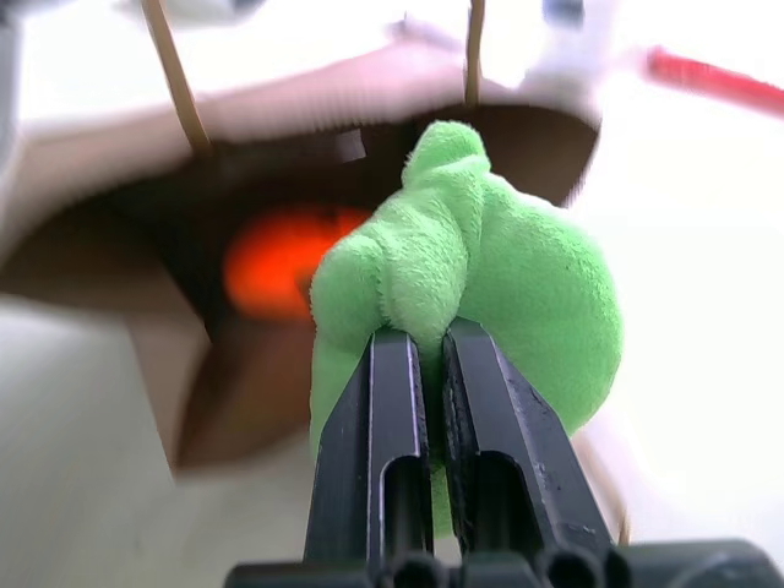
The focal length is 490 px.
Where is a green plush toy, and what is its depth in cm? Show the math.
Position in the image: (458, 245)
Edge pixels: (311, 289), (610, 271)
Size in pixels = sqrt((610 - 311)**2 + (289 - 271)**2) = 300 px
Actual size ~ 6.9 cm
Depth = focal length * actual size / size in pixels = 490 * 6.9 / 300 = 11.3 cm
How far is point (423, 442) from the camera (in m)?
0.064
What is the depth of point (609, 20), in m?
0.416
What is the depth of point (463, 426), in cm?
6.6
